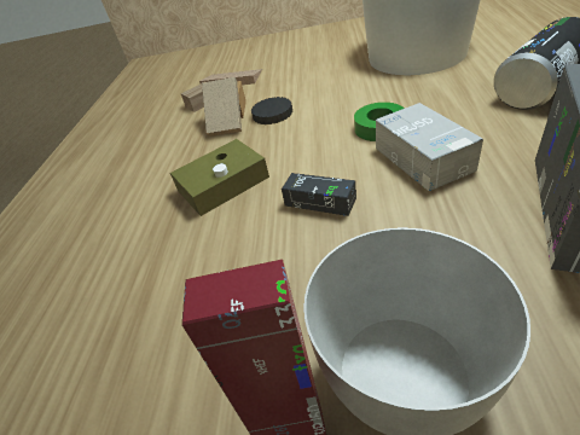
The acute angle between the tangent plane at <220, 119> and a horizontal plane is 41°.
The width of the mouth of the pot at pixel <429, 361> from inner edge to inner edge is 109 millimeters.
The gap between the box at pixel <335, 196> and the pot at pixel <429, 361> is 110 millimeters.
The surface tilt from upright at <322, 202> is 0°.
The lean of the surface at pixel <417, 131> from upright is 90°.
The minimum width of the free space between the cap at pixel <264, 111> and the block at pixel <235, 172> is 79 millimeters.
